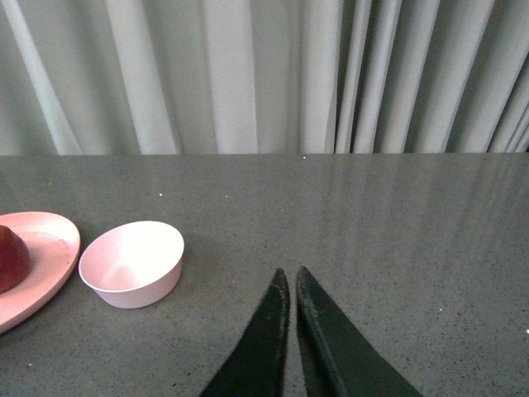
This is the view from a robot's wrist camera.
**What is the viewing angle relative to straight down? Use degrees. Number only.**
58

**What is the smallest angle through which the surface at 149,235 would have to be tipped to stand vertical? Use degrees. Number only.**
27

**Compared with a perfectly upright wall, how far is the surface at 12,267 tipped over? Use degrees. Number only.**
7

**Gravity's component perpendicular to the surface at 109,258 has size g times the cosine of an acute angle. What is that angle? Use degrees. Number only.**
55

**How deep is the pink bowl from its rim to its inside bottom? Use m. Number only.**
0.038

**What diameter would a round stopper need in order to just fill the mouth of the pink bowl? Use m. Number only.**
0.115

